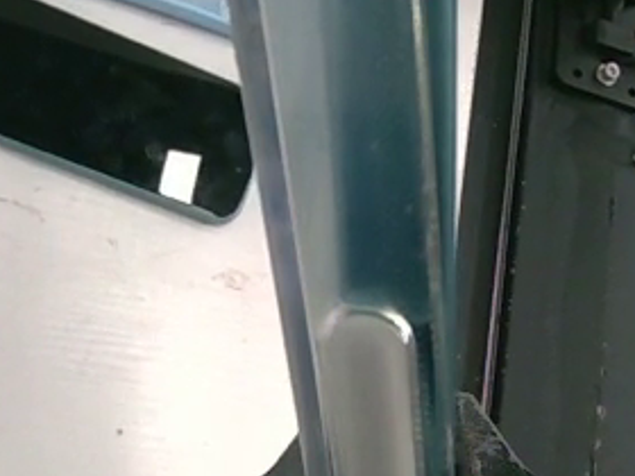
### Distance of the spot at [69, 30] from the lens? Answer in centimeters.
around 43.8 cm

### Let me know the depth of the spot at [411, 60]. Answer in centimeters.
around 6.2 cm

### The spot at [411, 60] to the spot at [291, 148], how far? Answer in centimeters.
around 1.1 cm

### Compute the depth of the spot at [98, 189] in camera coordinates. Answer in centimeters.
around 43.1 cm

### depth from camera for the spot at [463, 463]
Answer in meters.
around 0.106 m

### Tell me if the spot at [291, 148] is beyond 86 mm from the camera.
nope

